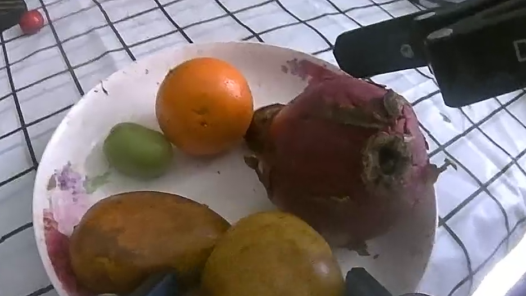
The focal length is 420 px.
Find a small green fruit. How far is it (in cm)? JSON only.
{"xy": [138, 150], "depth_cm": 20.9}
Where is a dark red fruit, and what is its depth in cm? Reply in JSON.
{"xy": [345, 165], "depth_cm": 16.1}
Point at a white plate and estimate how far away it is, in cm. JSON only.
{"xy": [81, 120], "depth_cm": 21.5}
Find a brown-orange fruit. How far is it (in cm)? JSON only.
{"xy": [143, 241], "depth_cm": 15.9}
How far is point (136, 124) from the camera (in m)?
0.217
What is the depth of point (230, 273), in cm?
12.7
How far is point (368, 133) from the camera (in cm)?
15.9
